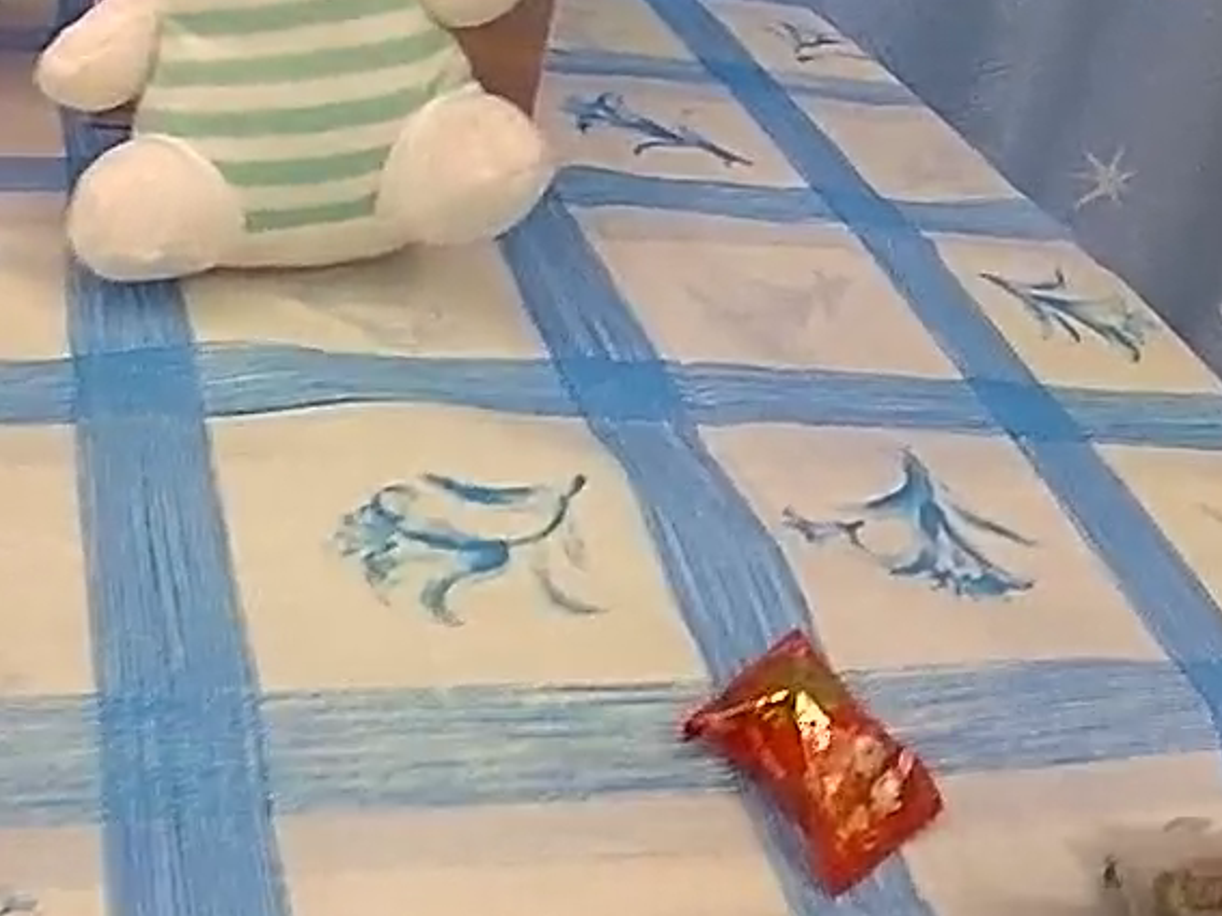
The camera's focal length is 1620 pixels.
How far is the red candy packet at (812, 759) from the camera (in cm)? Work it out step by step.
Real size ≈ 4.4 cm
Edge pixels: (738, 677), (894, 850)
Apparent size = sqrt((894 - 738)^2 + (850 - 677)^2) = 233 px
Distance = focal length * real size / apparent size = 1620 * 4.4 / 233 = 30.6 cm
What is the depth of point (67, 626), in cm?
29.9
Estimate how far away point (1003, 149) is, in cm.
67.4
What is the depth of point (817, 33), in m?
0.626
